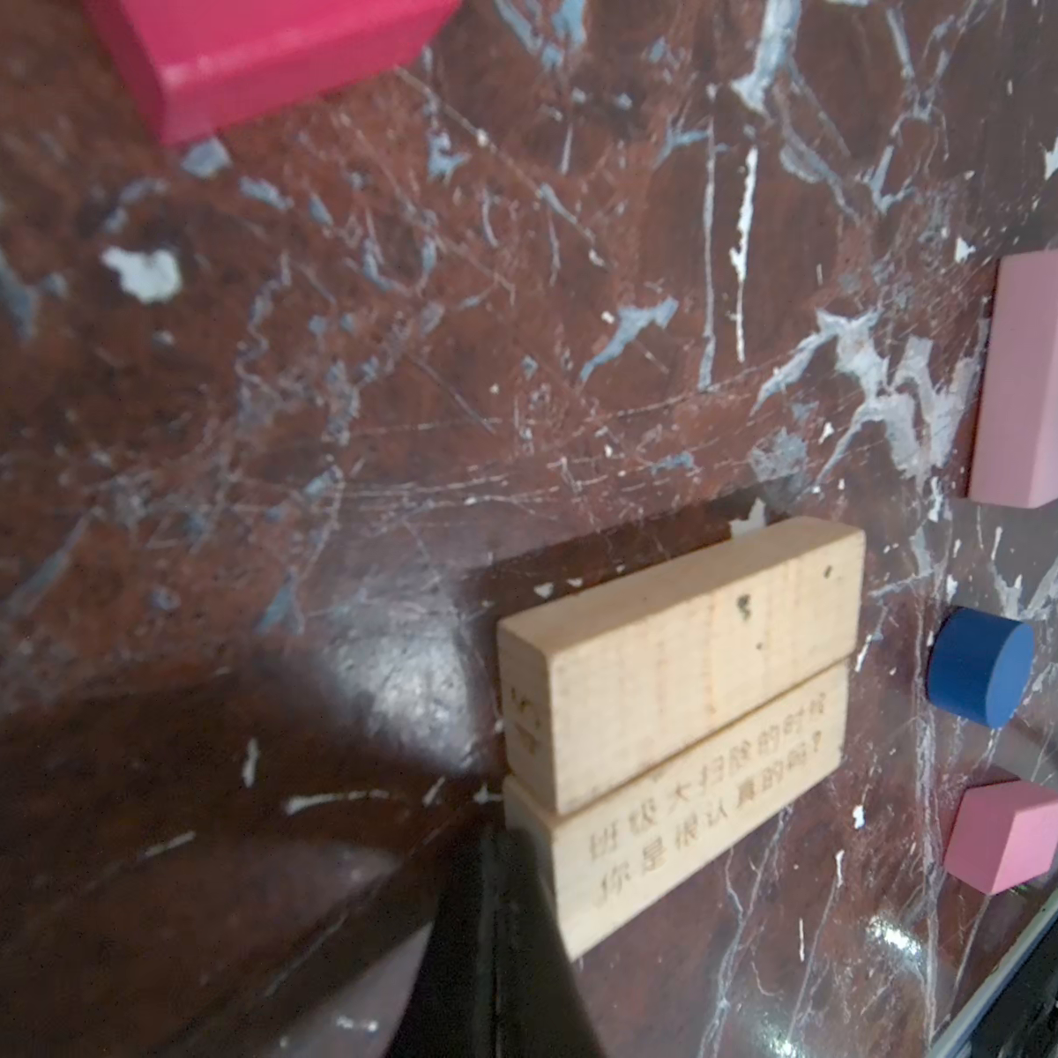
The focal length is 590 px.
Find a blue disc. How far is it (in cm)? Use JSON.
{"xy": [985, 644], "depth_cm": 16.5}
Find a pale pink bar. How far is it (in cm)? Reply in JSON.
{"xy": [1055, 284], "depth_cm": 14.3}
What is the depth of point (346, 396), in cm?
7.3
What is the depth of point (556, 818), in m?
0.087
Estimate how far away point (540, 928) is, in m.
0.072
